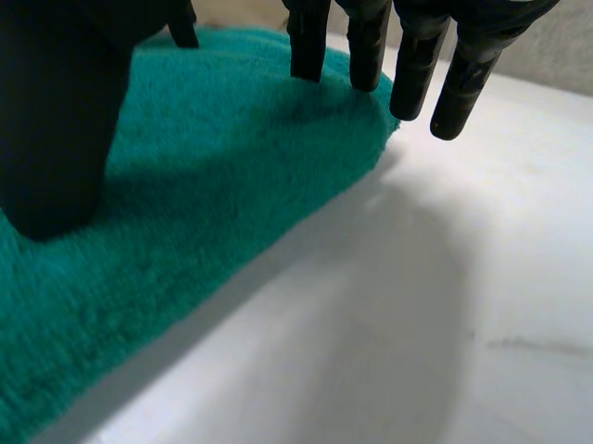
How much deeper does the point at <567, 40> sit in the image than the point at <591, 198>?
a) 14.9 centimetres b) 7.1 centimetres c) 21.7 centimetres d) 10.3 centimetres
c
Camera distance of the point at <590, 110>?
a) 23.6 centimetres b) 7.8 centimetres c) 41.1 centimetres d) 13.5 centimetres
c
Using depth, how far is the point at <590, 110> from the point at <591, 198>?
a) 13.0 centimetres b) 22.9 centimetres
b
Along the viewing direction, how far away is the point at <557, 93>?
a) 46.4 centimetres b) 23.3 centimetres
a
Checking: how far is the point at <557, 93> from the point at <567, 40>?
a) 13.3 centimetres b) 7.5 centimetres
b
